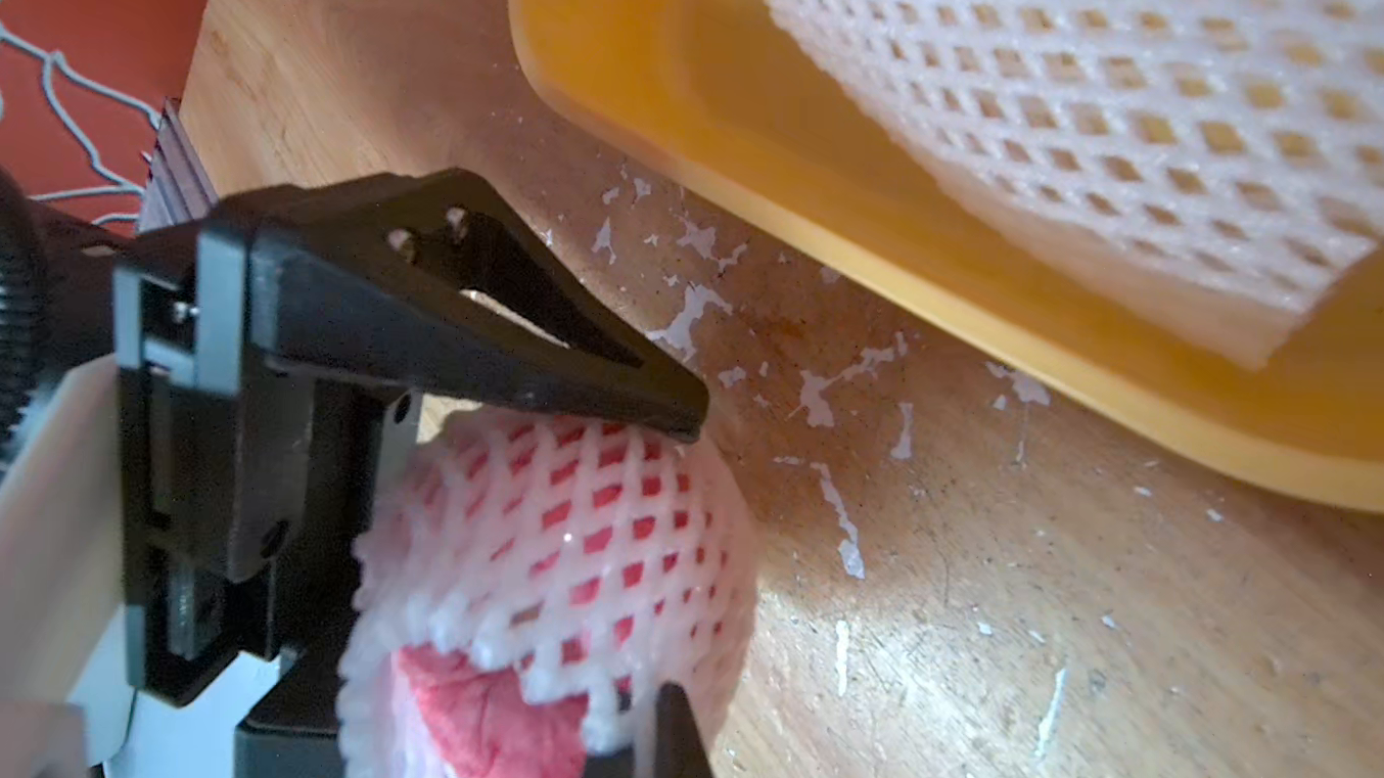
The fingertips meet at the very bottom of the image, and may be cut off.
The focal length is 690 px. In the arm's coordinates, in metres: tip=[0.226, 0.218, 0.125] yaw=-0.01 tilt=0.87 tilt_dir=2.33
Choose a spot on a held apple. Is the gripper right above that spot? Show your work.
Held apple: pixel (496, 735)
Spot straight below the gripper: (923, 585)
Gap right in the picture ≈ -0.026 m
Gap up in the picture ≈ -0.006 m
Picture right, in the arm's axes = (cos(yaw), sin(yaw)) = (cos(-0.01), sin(-0.01)) = (1.000, -0.010)
Picture up, in the arm's axes = (-sin(yaw), cos(yaw)) = (0.010, 1.000)
Move = gap right × picture right + gap up × picture up = -0.026 × (1.000, -0.010) + (-0.006) × (0.010, 1.000) = (-0.026, -0.006) m
New position = tip + move = (0.226, 0.218) + (-0.026, -0.006) = (0.200, 0.212) m
Distance to move = √((-0.026)² + (-0.006)²) = 0.027 m
Lined up (within 0.02 m)? 0.027 ≥ 0.02, so no
